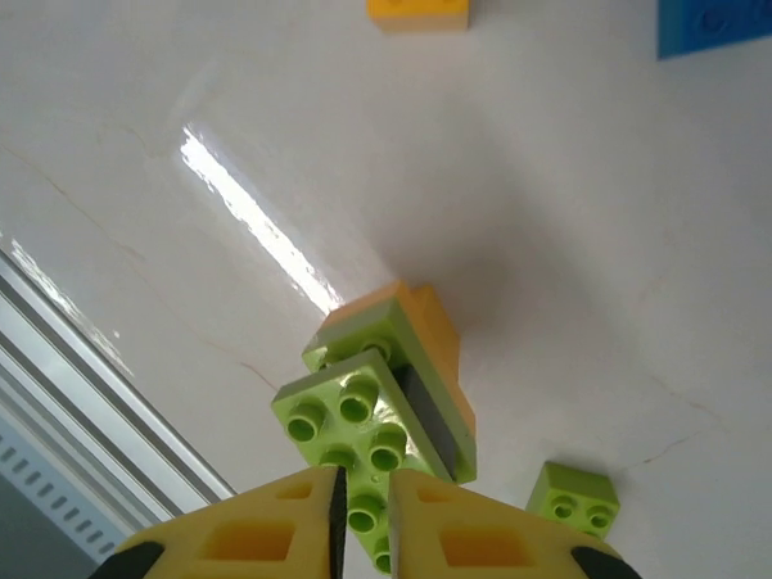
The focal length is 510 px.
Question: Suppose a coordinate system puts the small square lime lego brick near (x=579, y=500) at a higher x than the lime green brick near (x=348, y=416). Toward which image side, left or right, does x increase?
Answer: right

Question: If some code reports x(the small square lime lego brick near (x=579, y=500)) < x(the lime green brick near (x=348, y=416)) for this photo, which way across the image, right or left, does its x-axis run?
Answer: left

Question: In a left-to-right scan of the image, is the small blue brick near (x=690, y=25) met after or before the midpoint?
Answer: after

